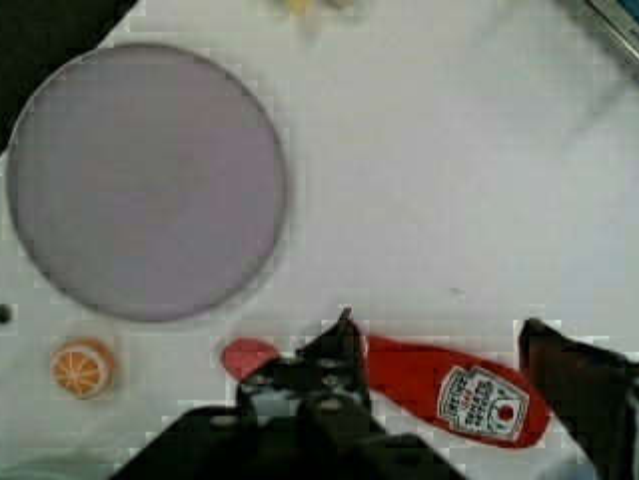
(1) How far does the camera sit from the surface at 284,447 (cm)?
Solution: 10.1 cm
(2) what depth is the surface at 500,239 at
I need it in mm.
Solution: 580 mm
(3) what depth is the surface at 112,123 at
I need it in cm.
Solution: 54.5 cm
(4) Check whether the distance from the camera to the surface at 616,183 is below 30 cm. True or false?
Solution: False
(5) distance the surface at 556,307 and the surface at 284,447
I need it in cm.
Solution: 53.1 cm
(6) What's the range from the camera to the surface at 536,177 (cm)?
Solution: 58.1 cm
